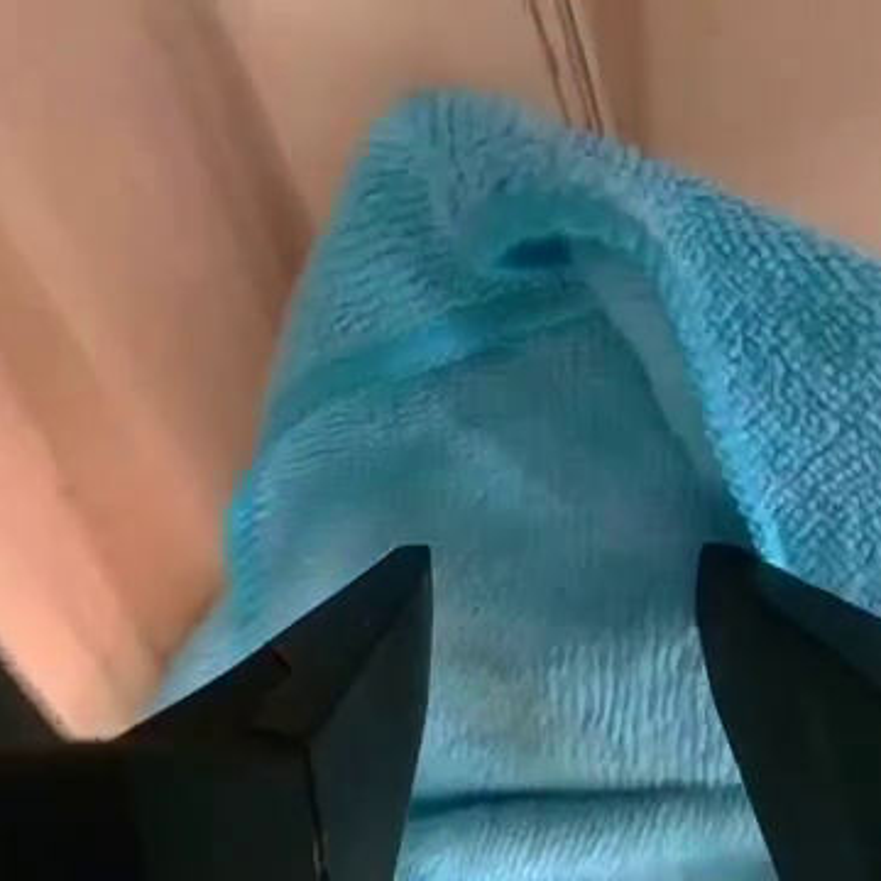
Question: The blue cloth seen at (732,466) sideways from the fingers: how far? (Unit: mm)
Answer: Right by 20 mm.

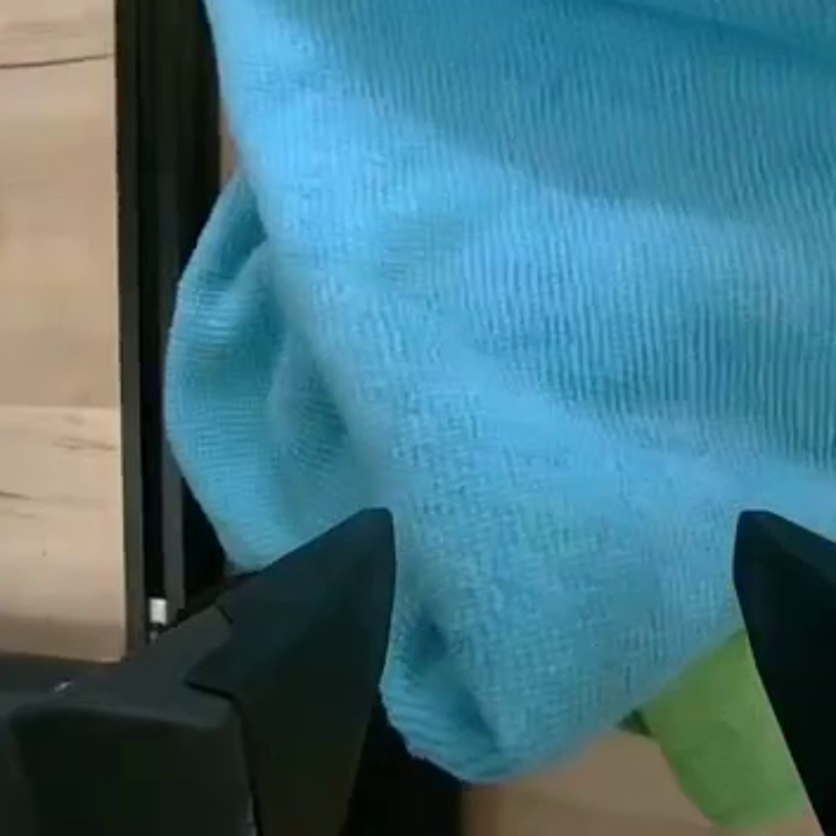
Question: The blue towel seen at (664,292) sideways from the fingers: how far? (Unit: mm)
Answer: Right by 19 mm.

